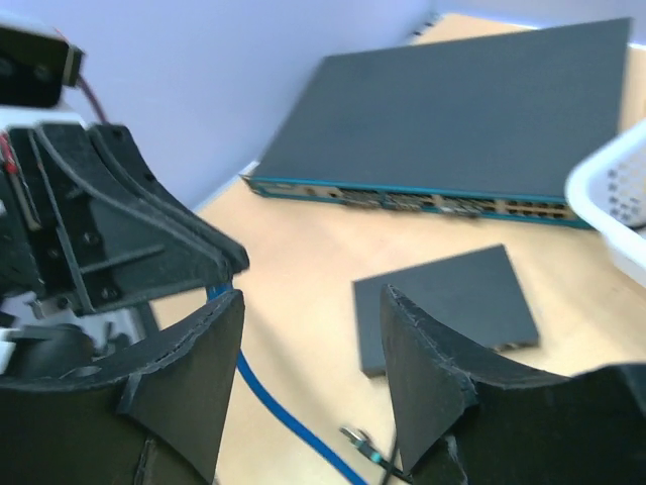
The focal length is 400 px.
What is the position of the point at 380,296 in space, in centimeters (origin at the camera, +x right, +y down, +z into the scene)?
(5.6, 5.1, 40.4)

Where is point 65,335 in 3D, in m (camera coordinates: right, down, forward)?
(-0.262, 0.091, 0.398)

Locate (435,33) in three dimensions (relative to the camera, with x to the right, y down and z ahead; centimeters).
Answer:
(18.9, -36.2, 67.7)

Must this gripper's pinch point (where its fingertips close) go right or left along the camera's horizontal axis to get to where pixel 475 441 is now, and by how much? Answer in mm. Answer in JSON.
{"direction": "right", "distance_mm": 27}

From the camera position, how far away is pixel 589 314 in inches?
13.47

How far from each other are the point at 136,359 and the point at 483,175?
1.325ft

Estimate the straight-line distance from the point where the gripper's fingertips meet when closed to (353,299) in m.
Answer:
0.298

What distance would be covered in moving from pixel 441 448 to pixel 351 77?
0.622 meters

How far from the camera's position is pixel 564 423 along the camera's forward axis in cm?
4.1

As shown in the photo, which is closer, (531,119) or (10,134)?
(10,134)

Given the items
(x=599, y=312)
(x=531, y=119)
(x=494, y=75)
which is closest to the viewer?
(x=599, y=312)

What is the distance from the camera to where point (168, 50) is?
1.835ft

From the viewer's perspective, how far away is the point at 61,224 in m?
0.197

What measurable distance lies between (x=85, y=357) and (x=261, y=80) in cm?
48.0

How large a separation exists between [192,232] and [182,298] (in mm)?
388

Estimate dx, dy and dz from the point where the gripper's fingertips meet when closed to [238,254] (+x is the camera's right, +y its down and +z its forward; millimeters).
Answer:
(-36, -15, 42)

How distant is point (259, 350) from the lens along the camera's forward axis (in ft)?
1.479

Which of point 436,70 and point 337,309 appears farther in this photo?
point 436,70

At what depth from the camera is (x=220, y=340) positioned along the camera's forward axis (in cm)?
11.7

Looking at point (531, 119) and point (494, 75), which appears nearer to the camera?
point (531, 119)

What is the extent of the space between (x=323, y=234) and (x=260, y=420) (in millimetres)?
231

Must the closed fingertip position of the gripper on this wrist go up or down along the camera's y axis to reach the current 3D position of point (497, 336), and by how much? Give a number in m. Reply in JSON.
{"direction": "down", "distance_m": 0.059}

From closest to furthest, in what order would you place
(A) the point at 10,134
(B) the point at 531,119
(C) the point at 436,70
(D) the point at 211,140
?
(A) the point at 10,134, (B) the point at 531,119, (C) the point at 436,70, (D) the point at 211,140

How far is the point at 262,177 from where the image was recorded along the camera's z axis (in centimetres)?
56.2

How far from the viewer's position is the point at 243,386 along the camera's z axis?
433mm

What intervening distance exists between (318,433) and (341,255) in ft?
0.659

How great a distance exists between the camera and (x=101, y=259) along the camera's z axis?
0.204m
